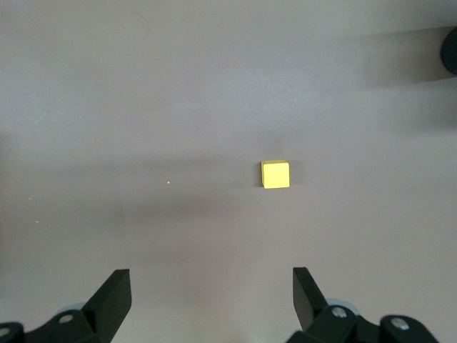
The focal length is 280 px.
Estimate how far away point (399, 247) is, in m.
0.614
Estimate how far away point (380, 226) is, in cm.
60.6
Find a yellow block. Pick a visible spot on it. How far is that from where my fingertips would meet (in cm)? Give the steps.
Where the fingertips would meet: at (212, 273), depth ~ 16.4 cm
Yellow block: at (275, 174), depth ~ 54.4 cm
Ahead = object depth - fingertip depth = 54.4 - 16.4 = 38.0 cm
Right of the fingertips ~ 9.9 cm
Down from the fingertips ~ -5.6 cm
Straight-line distance = sqrt(ahead**2 + right**2 + down**2) = sqrt(38.0**2 + 9.9**2 + (-5.6)**2) = 39.7 cm
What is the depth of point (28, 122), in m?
0.578
